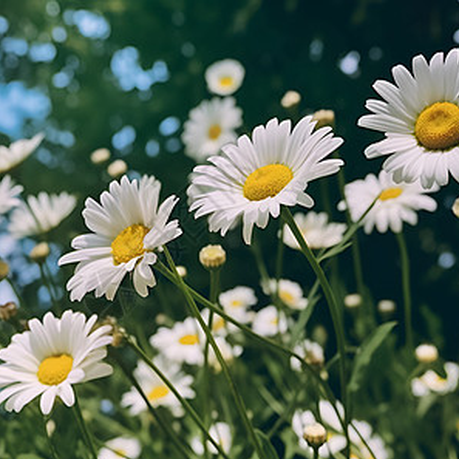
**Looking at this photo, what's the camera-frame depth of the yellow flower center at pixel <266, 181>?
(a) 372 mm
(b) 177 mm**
a

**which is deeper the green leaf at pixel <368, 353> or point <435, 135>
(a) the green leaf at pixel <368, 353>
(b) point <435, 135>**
a

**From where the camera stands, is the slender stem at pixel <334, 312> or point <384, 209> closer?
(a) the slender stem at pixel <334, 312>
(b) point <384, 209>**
a

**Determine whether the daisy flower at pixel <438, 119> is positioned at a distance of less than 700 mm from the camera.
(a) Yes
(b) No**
a

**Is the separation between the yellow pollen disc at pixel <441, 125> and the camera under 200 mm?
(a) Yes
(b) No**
b

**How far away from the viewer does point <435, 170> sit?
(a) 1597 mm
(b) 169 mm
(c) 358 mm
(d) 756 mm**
c

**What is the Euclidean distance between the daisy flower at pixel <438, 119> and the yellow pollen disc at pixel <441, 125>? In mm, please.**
3 mm

